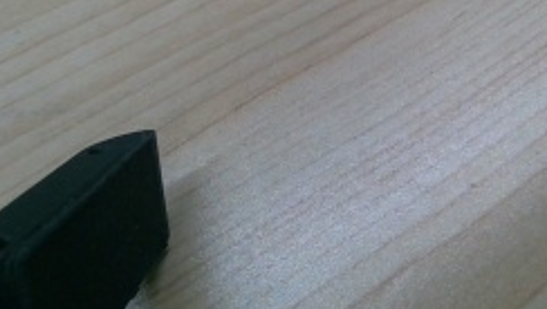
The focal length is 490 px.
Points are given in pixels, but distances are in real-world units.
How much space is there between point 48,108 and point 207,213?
0.057 metres

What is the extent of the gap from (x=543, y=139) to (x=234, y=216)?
0.269 ft

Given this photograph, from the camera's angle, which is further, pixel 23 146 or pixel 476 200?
pixel 23 146

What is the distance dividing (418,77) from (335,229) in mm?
48

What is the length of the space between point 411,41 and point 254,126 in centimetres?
5.1

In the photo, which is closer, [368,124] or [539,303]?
[539,303]

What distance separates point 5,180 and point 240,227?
64mm

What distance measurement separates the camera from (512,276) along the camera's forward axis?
0.354ft

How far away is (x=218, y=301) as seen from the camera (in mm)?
117

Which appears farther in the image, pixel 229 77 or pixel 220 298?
pixel 229 77

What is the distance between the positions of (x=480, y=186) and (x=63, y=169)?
9.1 centimetres

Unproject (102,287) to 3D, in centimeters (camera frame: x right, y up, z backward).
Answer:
(-2.5, -2.0, -7.8)

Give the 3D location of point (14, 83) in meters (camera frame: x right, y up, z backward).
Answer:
(-0.073, 0.021, -0.149)

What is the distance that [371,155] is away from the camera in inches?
4.90

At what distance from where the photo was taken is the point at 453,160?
12.1cm

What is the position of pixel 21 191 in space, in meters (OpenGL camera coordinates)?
(-0.062, -0.009, -0.133)

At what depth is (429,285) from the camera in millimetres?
111

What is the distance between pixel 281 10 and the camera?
0.480 feet

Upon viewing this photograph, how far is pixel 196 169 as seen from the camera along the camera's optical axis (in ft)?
0.429

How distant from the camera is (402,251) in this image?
0.114 metres

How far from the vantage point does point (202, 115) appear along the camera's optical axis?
0.137m
